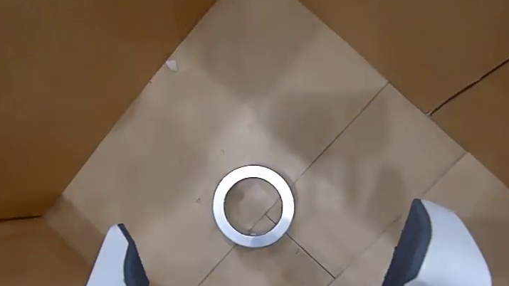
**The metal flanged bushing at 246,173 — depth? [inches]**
8.4 inches

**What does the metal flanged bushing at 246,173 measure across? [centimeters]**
5.0 centimeters

